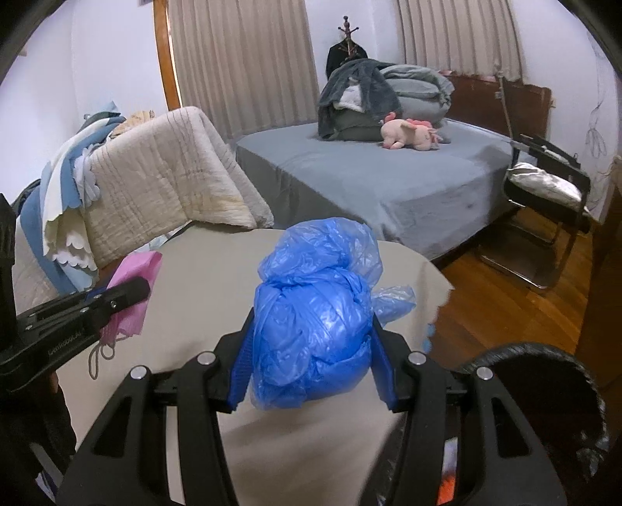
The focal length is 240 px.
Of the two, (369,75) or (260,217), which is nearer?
(260,217)

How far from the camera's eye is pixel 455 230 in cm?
83.9

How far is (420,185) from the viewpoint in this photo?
69.1 centimetres

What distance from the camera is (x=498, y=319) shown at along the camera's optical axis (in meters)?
0.734

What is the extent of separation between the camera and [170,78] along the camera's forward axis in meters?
1.496

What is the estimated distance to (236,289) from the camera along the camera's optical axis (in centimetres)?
36.7

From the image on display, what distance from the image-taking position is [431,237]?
2.541 ft

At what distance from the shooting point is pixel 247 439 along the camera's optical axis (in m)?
0.188

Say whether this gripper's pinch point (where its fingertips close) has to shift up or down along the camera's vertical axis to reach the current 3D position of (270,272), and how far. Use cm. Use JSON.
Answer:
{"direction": "up", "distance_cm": 2.8}

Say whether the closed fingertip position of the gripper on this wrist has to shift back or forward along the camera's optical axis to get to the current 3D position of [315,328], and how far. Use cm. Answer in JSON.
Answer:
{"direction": "back", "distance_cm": 3.6}

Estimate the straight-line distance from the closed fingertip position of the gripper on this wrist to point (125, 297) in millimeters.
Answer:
135

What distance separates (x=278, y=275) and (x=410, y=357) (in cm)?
7.0

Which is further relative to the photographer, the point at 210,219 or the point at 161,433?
the point at 210,219

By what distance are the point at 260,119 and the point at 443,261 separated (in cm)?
217.5

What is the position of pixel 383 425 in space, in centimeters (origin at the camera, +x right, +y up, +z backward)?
(7.2, -17.2, -18.8)

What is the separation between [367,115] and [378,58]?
2142 mm

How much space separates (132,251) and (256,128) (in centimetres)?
216.3

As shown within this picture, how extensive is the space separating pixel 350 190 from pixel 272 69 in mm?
2163

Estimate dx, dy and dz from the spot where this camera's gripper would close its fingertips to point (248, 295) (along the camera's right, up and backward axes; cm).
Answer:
(-9.9, -2.5, -22.6)

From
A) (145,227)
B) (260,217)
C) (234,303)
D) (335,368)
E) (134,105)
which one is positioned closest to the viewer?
(335,368)

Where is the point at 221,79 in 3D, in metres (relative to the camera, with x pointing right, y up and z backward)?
(-0.885, 1.706, -1.723)

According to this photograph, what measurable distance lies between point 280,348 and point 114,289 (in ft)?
0.448

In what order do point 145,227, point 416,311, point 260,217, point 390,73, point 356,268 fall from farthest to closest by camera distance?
point 390,73
point 260,217
point 145,227
point 416,311
point 356,268

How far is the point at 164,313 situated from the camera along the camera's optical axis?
34.1 cm

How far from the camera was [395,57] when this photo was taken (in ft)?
6.543

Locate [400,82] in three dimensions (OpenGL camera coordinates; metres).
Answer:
(0.501, 0.982, -1.026)

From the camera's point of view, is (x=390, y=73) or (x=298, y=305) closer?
(x=298, y=305)
